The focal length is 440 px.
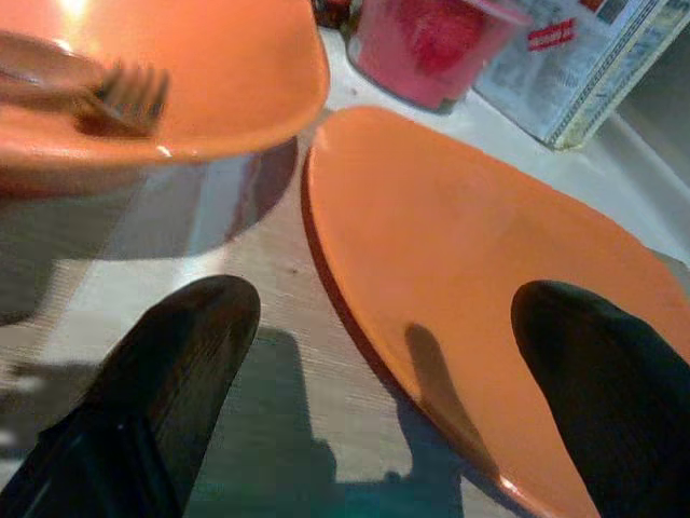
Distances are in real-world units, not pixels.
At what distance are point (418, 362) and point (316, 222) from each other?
65mm

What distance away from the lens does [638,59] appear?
0.371 metres

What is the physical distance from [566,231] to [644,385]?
0.755 ft

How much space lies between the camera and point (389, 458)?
13.0 cm

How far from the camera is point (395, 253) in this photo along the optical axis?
0.617 feet

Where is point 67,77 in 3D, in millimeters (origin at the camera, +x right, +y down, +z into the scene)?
(-106, -68, 163)

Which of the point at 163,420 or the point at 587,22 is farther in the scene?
the point at 587,22

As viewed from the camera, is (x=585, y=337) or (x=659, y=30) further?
(x=659, y=30)

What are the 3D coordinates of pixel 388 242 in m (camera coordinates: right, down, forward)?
(0.017, -0.007, 0.190)

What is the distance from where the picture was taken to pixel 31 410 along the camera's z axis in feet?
0.337

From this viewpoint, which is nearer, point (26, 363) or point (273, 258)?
point (26, 363)

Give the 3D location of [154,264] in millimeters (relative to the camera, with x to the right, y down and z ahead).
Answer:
(-64, 2, 142)

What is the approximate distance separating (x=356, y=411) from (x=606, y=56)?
37.0 cm

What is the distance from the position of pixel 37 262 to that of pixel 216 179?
73 millimetres

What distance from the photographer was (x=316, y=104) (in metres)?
0.153

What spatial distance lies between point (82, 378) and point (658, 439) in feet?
0.404

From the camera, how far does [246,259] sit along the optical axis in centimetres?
15.9

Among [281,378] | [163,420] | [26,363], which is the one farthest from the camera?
[281,378]

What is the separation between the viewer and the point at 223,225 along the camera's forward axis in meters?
0.165

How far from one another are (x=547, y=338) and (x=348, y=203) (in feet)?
0.380

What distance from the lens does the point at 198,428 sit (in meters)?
0.074

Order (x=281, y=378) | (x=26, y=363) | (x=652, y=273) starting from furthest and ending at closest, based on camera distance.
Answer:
(x=652, y=273) > (x=281, y=378) > (x=26, y=363)

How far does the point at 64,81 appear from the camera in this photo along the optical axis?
0.161m
